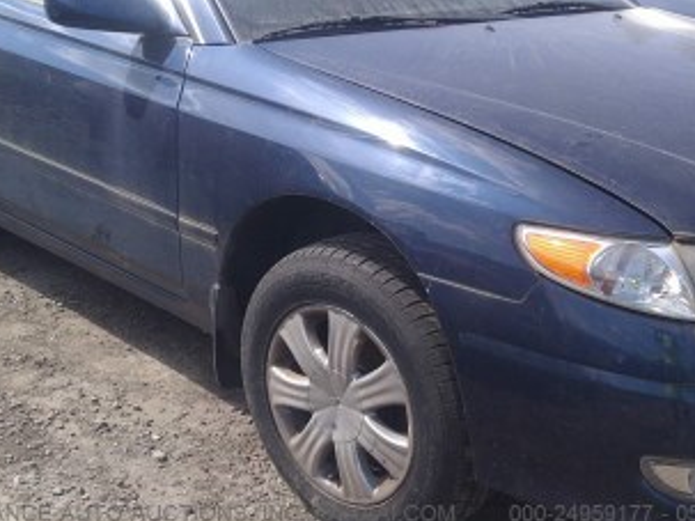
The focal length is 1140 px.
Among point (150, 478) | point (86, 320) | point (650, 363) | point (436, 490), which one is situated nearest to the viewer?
point (650, 363)

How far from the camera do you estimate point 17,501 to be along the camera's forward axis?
295 cm

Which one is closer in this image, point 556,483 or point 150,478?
point 556,483

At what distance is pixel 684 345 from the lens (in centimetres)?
206

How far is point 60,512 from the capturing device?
2898 mm

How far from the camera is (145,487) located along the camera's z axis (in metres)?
2.99

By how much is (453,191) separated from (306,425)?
78 centimetres

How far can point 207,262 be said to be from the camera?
9.69ft

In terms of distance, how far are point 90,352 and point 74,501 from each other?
34.5 inches

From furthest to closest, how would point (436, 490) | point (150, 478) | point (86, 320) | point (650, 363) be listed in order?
point (86, 320)
point (150, 478)
point (436, 490)
point (650, 363)

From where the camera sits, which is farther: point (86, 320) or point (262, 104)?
point (86, 320)

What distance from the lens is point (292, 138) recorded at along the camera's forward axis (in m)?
2.64

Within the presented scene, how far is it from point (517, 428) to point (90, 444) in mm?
1402

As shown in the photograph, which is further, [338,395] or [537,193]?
[338,395]

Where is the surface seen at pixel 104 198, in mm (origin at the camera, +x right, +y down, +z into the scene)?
(-667, -173, 3274)

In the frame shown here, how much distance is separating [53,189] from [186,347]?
2.17 ft

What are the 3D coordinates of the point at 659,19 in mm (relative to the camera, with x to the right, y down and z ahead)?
(970, -753, 3460)

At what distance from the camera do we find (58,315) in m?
4.04

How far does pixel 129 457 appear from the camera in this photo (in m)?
3.13

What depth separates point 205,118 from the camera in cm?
285

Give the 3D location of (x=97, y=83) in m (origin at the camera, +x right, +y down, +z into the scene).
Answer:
(-0.67, -0.48, 3.20)

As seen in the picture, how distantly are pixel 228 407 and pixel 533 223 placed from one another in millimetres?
1460

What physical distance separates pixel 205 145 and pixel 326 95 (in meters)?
0.39
